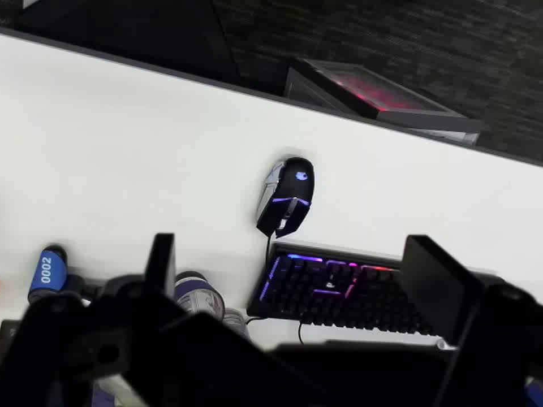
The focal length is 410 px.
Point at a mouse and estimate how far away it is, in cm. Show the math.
Pixel: (284, 204)
Edges: (276, 236), (297, 157)
Size in pixels = √((297 - 276)² + (236 - 157)²) = 82 px
Actual size ≈ 11.2 cm
Distance = focal length · actual size / size in pixels = 410 · 11.2 / 82 = 56.0 cm
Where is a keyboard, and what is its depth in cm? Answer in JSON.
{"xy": [332, 289], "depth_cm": 64.8}
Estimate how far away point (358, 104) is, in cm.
88.7
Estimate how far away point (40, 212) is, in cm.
51.3
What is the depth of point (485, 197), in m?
0.629
